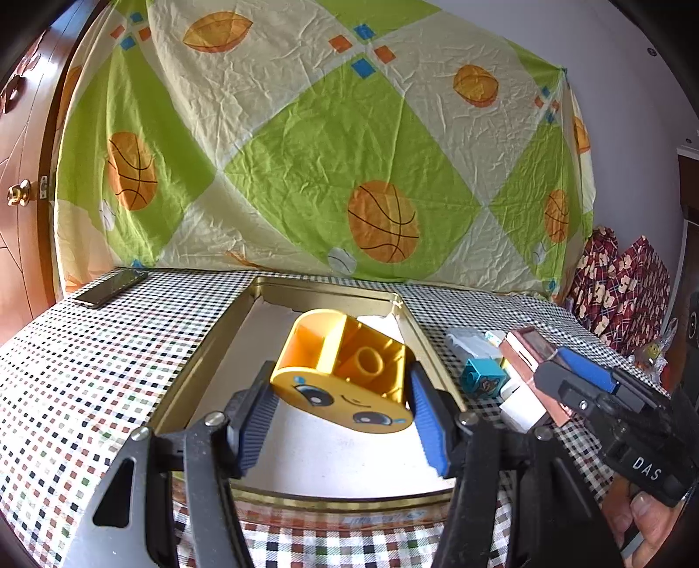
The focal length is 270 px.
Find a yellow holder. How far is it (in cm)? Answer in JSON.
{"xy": [338, 369], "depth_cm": 9.2}
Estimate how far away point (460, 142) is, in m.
0.45
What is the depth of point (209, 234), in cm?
45.4
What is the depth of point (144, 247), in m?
0.41
